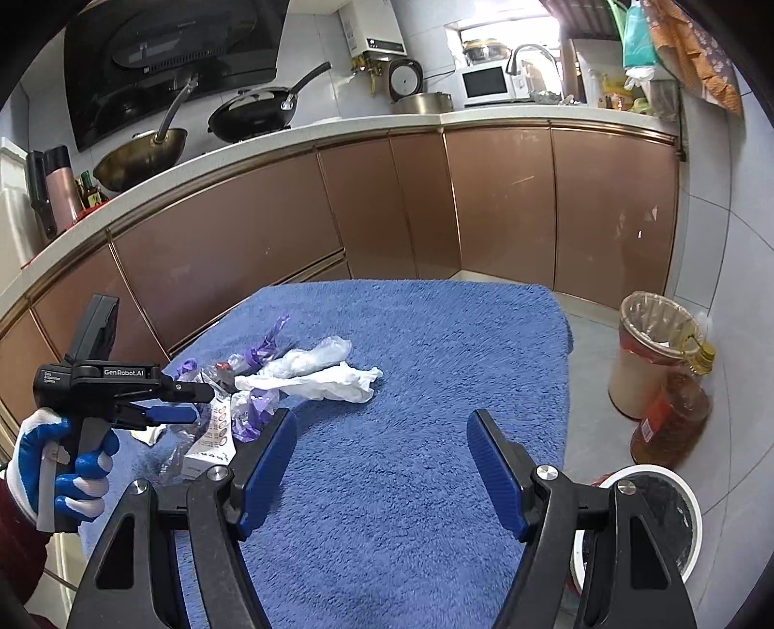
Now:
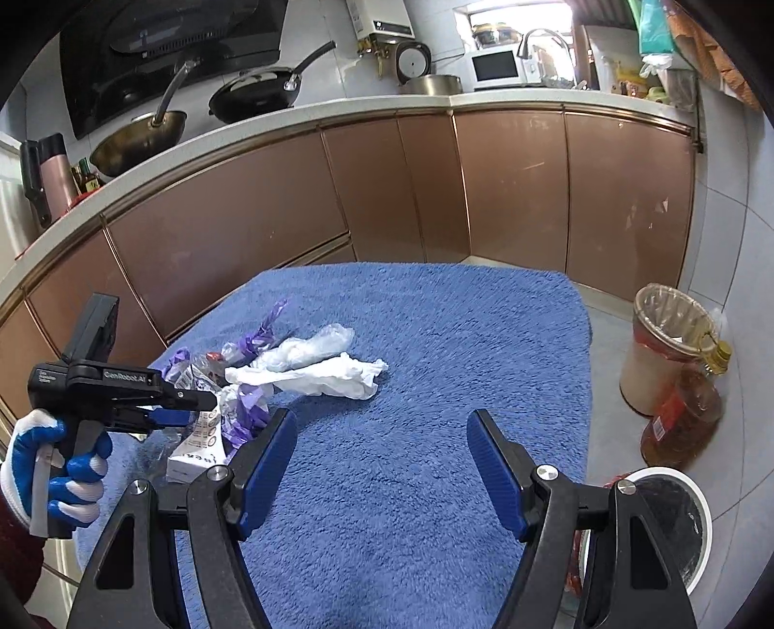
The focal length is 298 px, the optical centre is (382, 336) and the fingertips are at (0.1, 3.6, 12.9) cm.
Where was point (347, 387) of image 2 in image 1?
[346, 392]
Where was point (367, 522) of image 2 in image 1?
[366, 508]
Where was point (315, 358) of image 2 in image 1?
[316, 367]
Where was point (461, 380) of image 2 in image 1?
[448, 384]
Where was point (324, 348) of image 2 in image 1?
[324, 357]
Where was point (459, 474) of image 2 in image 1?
[447, 465]
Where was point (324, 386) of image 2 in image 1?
[326, 391]
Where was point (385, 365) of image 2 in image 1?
[380, 372]
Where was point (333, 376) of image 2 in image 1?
[334, 382]
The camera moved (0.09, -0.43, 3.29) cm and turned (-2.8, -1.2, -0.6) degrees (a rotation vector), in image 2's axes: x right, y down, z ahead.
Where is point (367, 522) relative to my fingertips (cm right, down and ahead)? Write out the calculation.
Same point in image 1: (366, 508)
Lens distortion: too large to triangulate
Estimated depth ≈ 17.1 cm
Right of the camera ≈ -1.0 cm
Down from the camera ≈ 12.4 cm
Offset = (right, down, depth) - fingertips = (-1.0, 12.4, 17.1) - (0.1, 3.6, 12.9) = (-1.1, 8.8, 4.2) cm
Between the fingers? no
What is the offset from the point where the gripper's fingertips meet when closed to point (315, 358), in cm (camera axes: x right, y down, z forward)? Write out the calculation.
Same point in image 1: (316, 367)
Lens distortion: small
Corrected for the turn = (316, 367) rotated by (2.8, 1.2, 0.6) degrees = (323, 352)
Disparity in x = 323 - 315 = 8 px, too small to triangulate
Estimated depth ≈ 29.4 cm
Right of the camera = (x - centre x) · depth / focal length = (315 - 382) · 29.4 / 298 = -6.6 cm
Down from the camera = (y - centre y) · depth / focal length = (358 - 336) · 29.4 / 298 = 2.2 cm
Offset = (right, down, depth) - fingertips = (-6.6, 2.2, 29.4) - (0.1, 3.6, 12.9) = (-6.7, -1.4, 16.5) cm
Between the fingers? no
